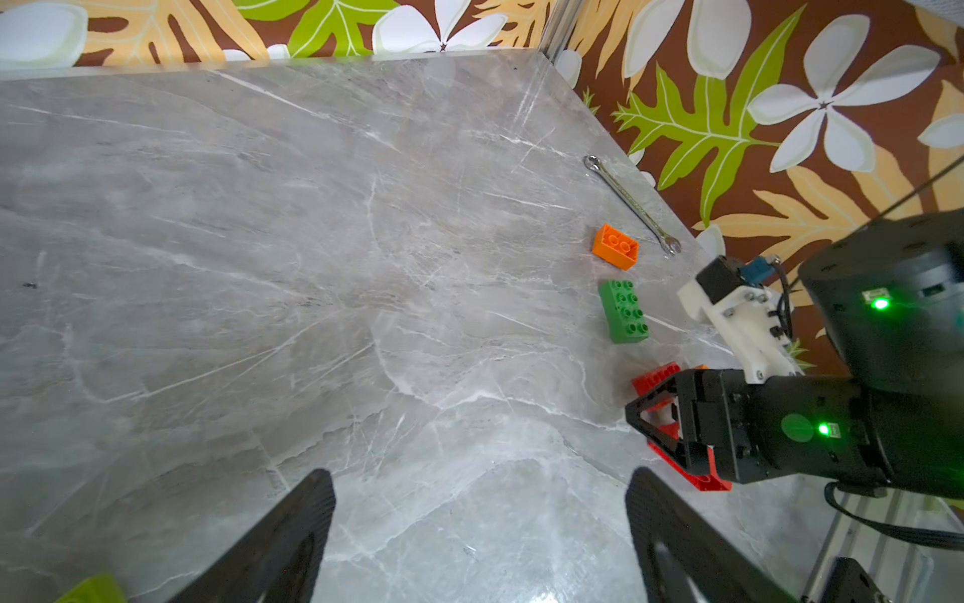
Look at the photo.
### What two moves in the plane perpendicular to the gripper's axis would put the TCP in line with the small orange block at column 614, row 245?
Right by 160 mm, down by 42 mm.

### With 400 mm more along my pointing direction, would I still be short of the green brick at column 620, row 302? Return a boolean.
False

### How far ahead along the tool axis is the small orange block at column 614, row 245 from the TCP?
322 mm.

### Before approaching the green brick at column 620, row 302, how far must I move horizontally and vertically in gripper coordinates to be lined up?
Right by 153 mm, down by 82 mm.

